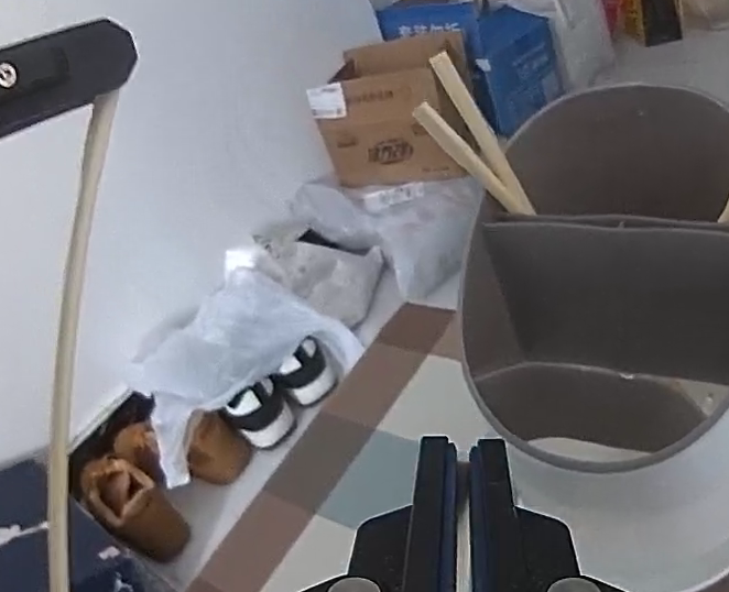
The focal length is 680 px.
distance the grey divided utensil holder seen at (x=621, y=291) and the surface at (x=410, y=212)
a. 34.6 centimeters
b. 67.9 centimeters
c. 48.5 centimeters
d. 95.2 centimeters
d

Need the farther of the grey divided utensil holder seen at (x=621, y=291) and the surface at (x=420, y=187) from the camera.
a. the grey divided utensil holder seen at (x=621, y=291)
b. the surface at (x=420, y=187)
b

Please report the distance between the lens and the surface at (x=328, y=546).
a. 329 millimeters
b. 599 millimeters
a

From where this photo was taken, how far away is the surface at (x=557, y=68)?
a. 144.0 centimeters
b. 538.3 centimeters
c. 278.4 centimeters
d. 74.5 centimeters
a

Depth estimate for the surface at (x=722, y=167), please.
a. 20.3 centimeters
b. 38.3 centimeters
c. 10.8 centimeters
a

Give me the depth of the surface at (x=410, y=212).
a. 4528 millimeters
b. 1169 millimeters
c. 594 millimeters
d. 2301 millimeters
b

